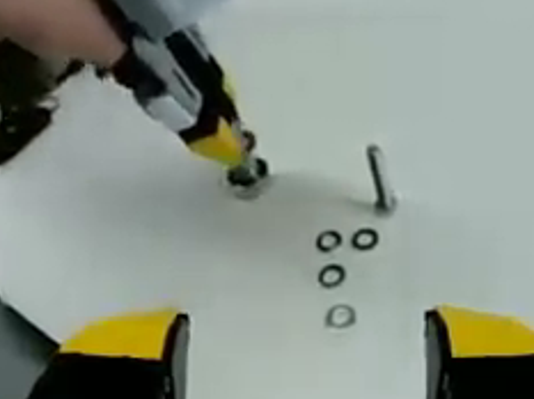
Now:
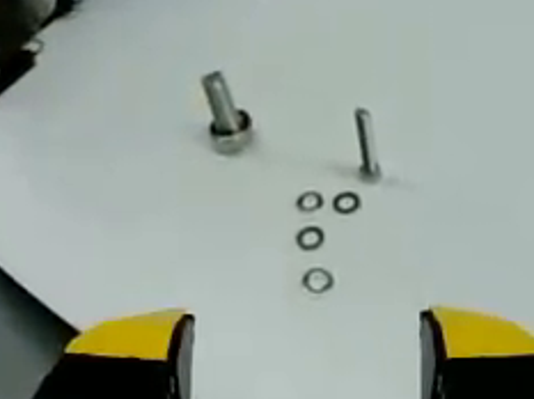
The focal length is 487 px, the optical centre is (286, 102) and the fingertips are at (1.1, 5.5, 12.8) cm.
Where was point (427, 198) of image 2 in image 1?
[443, 226]
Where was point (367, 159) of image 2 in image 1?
[382, 194]
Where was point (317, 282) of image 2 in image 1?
[340, 318]
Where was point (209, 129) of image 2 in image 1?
[228, 177]
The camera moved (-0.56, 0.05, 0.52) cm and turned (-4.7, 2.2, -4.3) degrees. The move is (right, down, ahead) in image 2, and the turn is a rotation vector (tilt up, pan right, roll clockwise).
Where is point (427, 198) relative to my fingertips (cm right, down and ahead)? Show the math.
Match in image 1: (443, 226)
Lens distortion: too large to triangulate
Depth by eye ≈ 31.2 cm
Right of the camera ≈ 9.4 cm
Down from the camera ≈ 6.5 cm
Offset = (right, down, depth) − fingertips = (9.4, 6.5, 31.2) − (1.1, 5.5, 12.8) = (8.3, 1.0, 18.4) cm
Between the fingers? no
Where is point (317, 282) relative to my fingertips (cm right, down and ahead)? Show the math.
Match in image 1: (340, 318)
Lens distortion: too large to triangulate
Depth by eye ≈ 28.2 cm
Right of the camera ≈ 1.9 cm
Down from the camera ≈ 11.0 cm
Offset = (right, down, depth) − fingertips = (1.9, 11.0, 28.2) − (1.1, 5.5, 12.8) = (0.8, 5.5, 15.4) cm
Between the fingers? no
